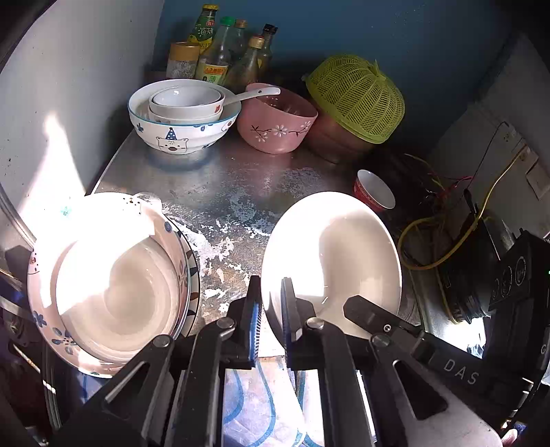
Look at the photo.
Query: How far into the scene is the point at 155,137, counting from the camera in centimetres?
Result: 24.7 cm
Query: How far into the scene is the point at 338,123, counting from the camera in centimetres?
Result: 37.9 cm
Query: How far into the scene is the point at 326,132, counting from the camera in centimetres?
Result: 42.1 cm
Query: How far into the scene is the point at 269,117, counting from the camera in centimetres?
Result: 33.3 cm
